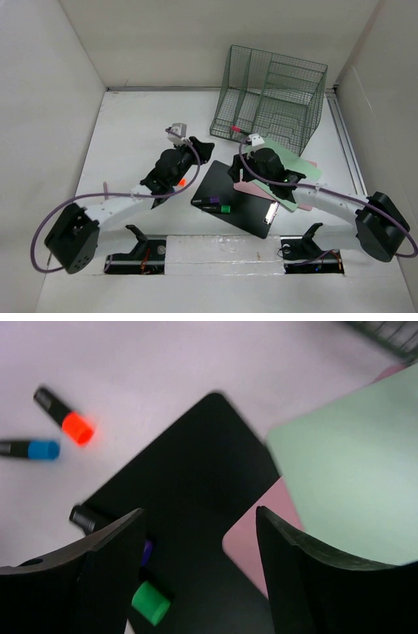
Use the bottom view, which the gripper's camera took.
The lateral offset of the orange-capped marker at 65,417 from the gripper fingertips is 16.2 cm left.
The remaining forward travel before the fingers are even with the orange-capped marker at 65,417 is 16.6 cm.
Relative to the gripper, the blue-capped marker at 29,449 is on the left.
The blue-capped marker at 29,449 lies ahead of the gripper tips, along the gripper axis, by 14.5 cm.
